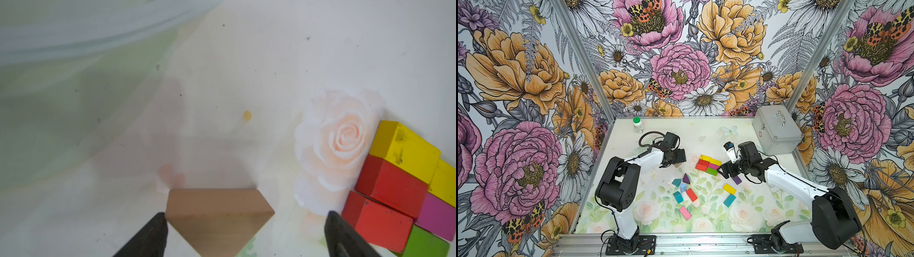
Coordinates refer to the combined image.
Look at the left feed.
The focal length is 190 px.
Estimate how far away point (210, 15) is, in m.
0.118
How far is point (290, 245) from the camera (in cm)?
14.4
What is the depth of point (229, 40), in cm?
12.2
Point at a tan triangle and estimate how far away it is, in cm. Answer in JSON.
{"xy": [218, 225], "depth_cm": 9.7}
